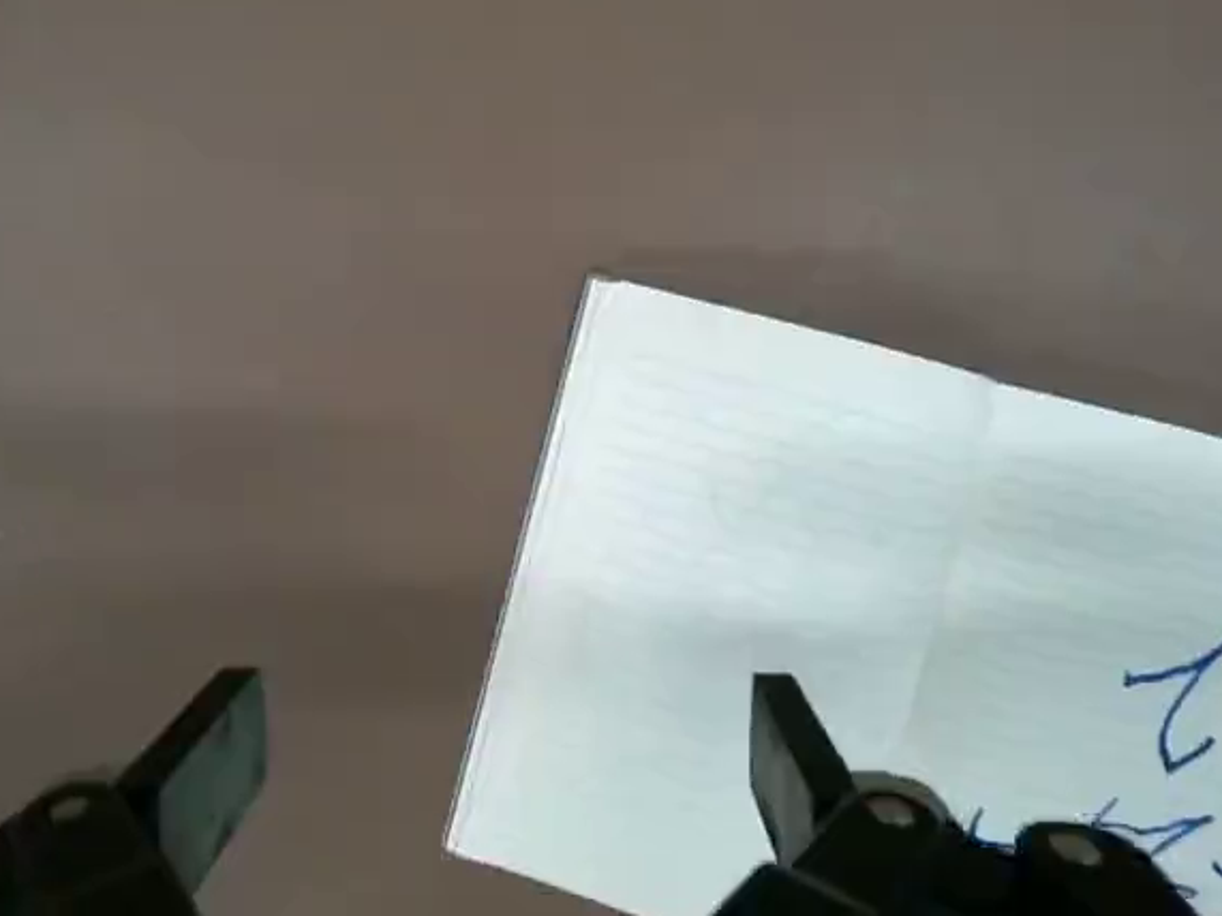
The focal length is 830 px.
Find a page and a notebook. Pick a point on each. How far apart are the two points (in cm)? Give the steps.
Page: pixel (754, 493), depth ≈ 27.8 cm
Notebook: pixel (987, 568), depth ≈ 27.8 cm
Offset across the image ≈ 8.3 cm
Depth offset = 27.8 - 27.8 = 0.0 cm
Straight-line distance = √(offset across the image² + depth offset²) = √(8.3² + 0.0²) = 8.3 cm
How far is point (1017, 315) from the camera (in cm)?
28.0
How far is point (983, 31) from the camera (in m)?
0.27
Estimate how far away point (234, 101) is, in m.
0.28
